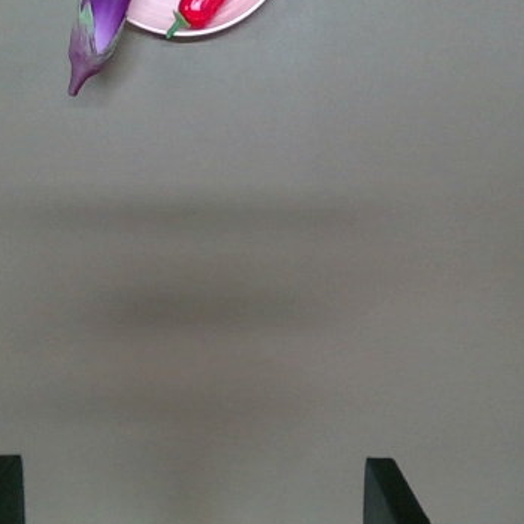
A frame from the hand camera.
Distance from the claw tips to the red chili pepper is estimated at 42.3 centimetres.
